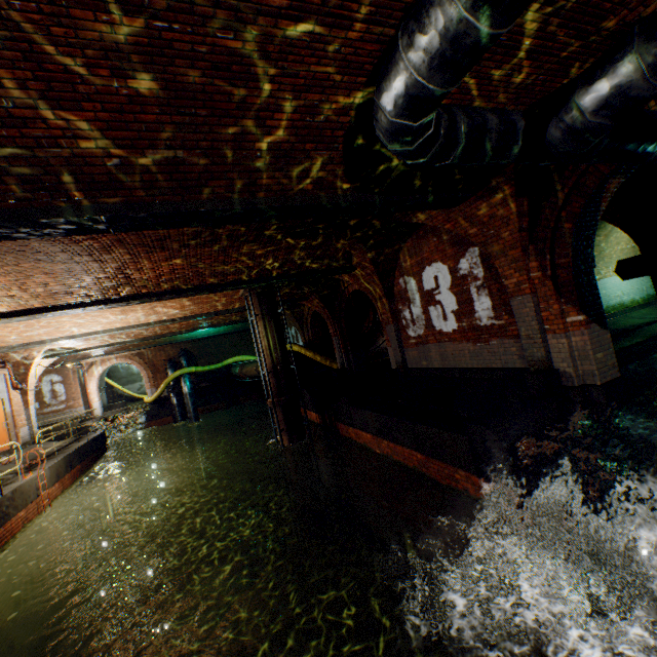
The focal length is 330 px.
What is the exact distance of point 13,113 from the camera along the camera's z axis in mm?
2760

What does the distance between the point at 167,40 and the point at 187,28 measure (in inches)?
7.4

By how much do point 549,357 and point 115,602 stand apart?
1542 cm

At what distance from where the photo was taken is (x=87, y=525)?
13922 millimetres

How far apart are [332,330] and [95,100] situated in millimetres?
13495

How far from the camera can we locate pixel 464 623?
22.8 feet

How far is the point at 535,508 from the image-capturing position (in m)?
4.94

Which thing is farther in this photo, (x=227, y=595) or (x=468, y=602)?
(x=227, y=595)

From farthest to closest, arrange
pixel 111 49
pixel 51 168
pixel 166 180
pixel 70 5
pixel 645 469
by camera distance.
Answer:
pixel 645 469 → pixel 166 180 → pixel 51 168 → pixel 111 49 → pixel 70 5

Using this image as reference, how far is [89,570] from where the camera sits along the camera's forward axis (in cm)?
1277

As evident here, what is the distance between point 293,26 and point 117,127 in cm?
187

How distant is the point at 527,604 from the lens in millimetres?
5449

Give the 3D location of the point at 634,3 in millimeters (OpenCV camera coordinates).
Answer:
(2913, -3089, 3123)

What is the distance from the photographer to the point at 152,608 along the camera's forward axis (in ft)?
35.8

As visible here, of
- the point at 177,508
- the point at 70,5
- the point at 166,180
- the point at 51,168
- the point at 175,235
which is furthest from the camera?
the point at 177,508

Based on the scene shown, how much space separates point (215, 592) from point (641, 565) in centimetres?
1225

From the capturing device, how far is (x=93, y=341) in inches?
620

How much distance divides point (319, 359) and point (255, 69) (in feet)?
50.8

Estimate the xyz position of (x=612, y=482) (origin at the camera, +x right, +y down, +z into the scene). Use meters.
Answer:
(3.75, 2.04, 4.34)

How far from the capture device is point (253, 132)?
363 centimetres

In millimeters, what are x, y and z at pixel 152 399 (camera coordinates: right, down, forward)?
(-12955, 5250, 24172)

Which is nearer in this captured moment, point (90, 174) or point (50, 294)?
point (90, 174)

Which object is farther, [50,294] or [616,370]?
[50,294]
